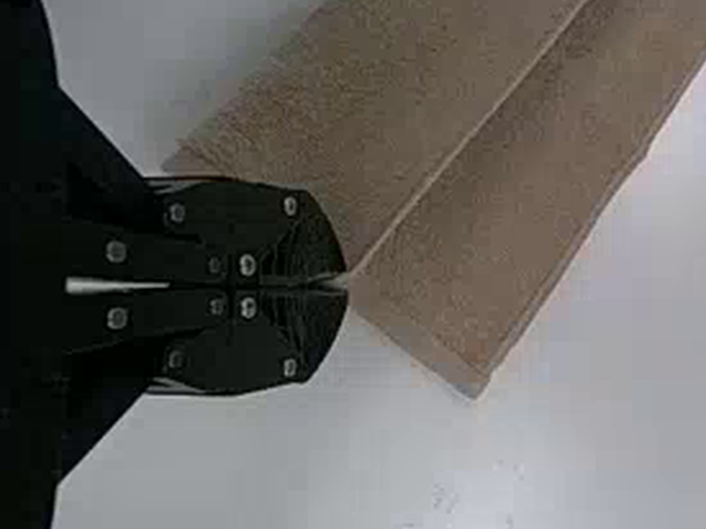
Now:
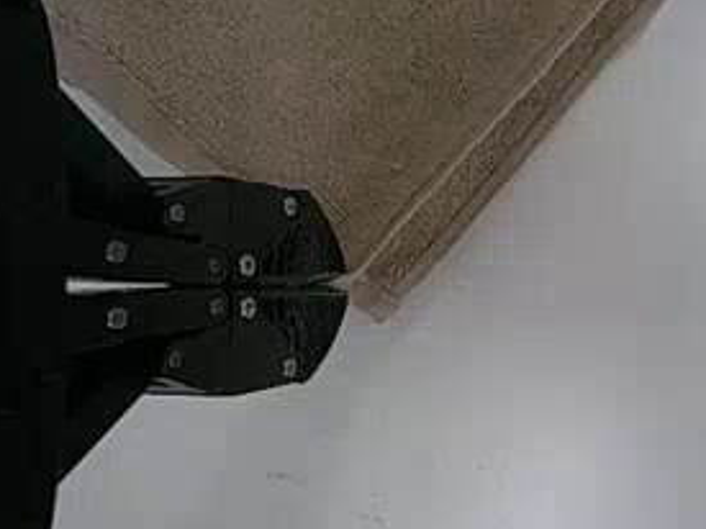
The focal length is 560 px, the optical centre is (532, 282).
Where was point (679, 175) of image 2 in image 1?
[669, 278]
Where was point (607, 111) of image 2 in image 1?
[619, 236]
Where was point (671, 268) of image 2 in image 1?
[666, 348]
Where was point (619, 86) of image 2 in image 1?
[626, 216]
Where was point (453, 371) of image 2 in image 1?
[519, 448]
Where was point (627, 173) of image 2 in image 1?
[634, 281]
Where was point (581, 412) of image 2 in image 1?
[609, 467]
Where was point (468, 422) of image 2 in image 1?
[531, 487]
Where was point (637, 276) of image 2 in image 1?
[644, 357]
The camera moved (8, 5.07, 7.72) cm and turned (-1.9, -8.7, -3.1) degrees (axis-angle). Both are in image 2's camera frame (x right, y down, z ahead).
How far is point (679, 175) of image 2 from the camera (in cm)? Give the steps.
In image 1: (669, 278)
Lens distortion: small
Without the rotation = (669, 278) rotated by (1.9, 8.7, 3.1) degrees = (764, 269)
Parallax in y = 269 - 175 = 94 px
Pixels from centre = 269 - 282 = -13 px
Depth = (focal length × move down - pixels from centre × move ahead) / parallax = (560 × 5.07 - (-13) × 7.72) / 94 = (2839.2 - (-100.36)) / 94 = 2939.56 / 94 = 31.3 cm
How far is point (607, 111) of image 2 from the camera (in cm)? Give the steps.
In image 1: (619, 236)
Lens distortion: small
Without the rotation = (619, 236) rotated by (1.9, 8.7, 3.1) degrees = (712, 223)
Parallax in y = 223 - 111 = 112 px
Pixels from centre = 223 - 282 = -59 px
Depth = (focal length × move down - pixels from centre × move ahead) / parallax = (560 × 5.07 - (-59) × 7.72) / 112 = (2839.2 - (-455.48)) / 112 = 3294.68 / 112 = 29.4 cm
